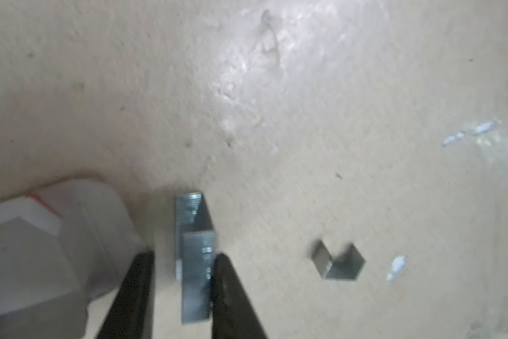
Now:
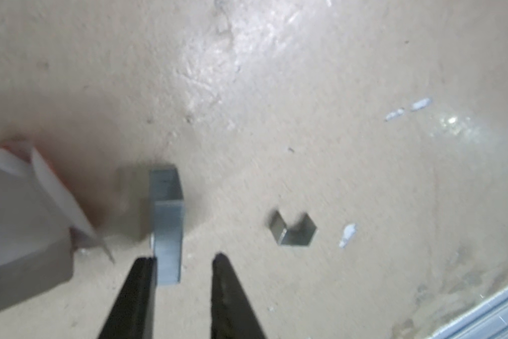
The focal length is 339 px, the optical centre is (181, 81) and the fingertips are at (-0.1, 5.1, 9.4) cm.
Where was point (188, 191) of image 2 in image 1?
[224, 218]
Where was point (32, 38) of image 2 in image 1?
[69, 57]
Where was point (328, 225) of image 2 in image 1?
[375, 257]
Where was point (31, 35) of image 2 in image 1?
[68, 54]
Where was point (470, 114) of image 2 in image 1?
out of view
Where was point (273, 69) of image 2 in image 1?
[322, 90]
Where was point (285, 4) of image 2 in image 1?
[338, 19]
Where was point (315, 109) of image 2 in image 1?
[366, 132]
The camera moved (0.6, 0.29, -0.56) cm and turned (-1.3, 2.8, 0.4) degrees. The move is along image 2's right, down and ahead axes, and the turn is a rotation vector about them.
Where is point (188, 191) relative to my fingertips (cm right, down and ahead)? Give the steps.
Match in image 1: (224, 218)
Lens distortion: small
With the camera's turn undone = (224, 218) rotated by (1.3, -2.8, -0.4) degrees = (208, 208)
Parallax in x = 208 - 188 = 20 px
Pixels from centre = 208 - 181 = 27 px
Depth = (focal length * move right - pixels from centre * move ahead) / parallax = (339 * 0.6 - 27 * (-0.56)) / 20 = (203.4 - (-15.12)) / 20 = 218.52 / 20 = 10.9 cm
Right of the camera: about 0.2 cm
Down from the camera: about 3.3 cm
From the fingertips = (right, down, depth) - fingertips = (0.2, 3.3, 10.9) - (-0.1, 5.1, 9.4) = (0.3, -1.8, 1.5) cm
Would the fingertips close on that exact spot? no
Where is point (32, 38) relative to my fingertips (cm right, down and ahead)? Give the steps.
Match in image 1: (69, 57)
Lens distortion: small
With the camera's turn undone = (69, 57) rotated by (1.3, -2.8, -0.4) degrees = (50, 50)
Parallax in x = 50 - 32 = 18 px
Pixels from centre = 50 - 181 = -131 px
Depth = (focal length * move right - pixels from centre * move ahead) / parallax = (339 * 0.6 - (-131) * (-0.56)) / 18 = (203.4 - 73.36) / 18 = 130.04 / 18 = 7.2 cm
Right of the camera = (x - centre x) * depth / focal length = (32 - 181) * 7.2 / 339 = -3.2 cm
Down from the camera = (y - centre y) * depth / focal length = (38 - 81) * 7.2 / 339 = -0.9 cm
From the fingertips = (right, down, depth) - fingertips = (-3.2, -0.9, 7.2) - (-0.1, 5.1, 9.4) = (-3.1, -6.0, -2.2) cm
Would the fingertips close on that exact spot? no
